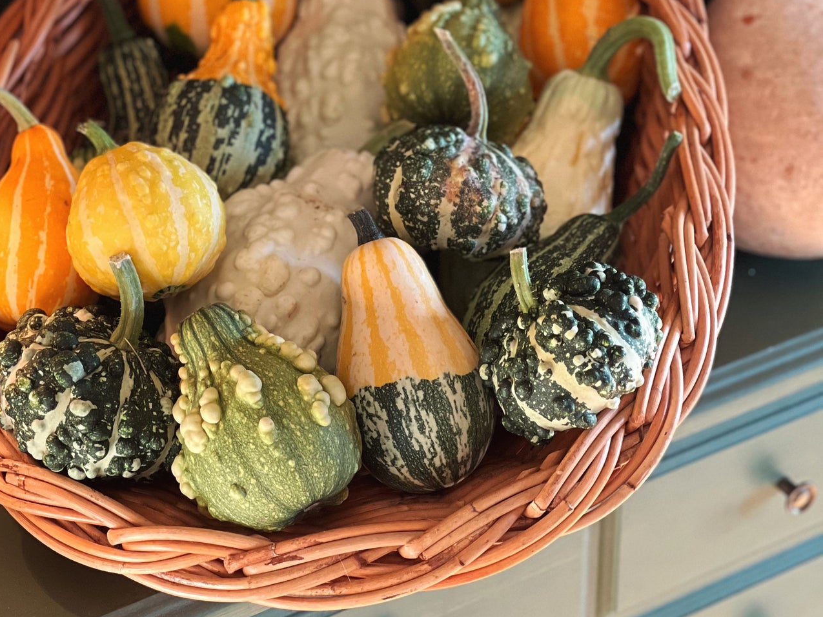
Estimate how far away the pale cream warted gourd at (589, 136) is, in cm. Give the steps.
Edges: (667, 26), (539, 235)
Physical size: about 18.0 cm
Apparent size = sqrt((667 - 539)^2 + (235 - 26)^2) = 245 px
Focal length: about 1320 px
Distance = focal length * physical size / apparent size = 1320 * 18.0 / 245 = 97.0 cm
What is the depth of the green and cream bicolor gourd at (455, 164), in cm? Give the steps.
Edges: (445, 29), (445, 249)
Physical size: about 14.3 cm
Apparent size = 249 - 29 = 220 px
Distance = focal length * physical size / apparent size = 1320 * 14.3 / 220 = 85.8 cm
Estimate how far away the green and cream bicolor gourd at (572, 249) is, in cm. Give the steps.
Edges: (463, 326), (667, 168)
Physical size: about 16.9 cm
Apparent size = sqrt((667 - 463)^2 + (326 - 168)^2) = 258 px
Distance = focal length * physical size / apparent size = 1320 * 16.9 / 258 = 86.5 cm
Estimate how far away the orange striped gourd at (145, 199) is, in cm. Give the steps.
Edges: (98, 123), (98, 293)
Physical size: about 10.4 cm
Apparent size = 293 - 123 = 170 px
Distance = focal length * physical size / apparent size = 1320 * 10.4 / 170 = 80.8 cm
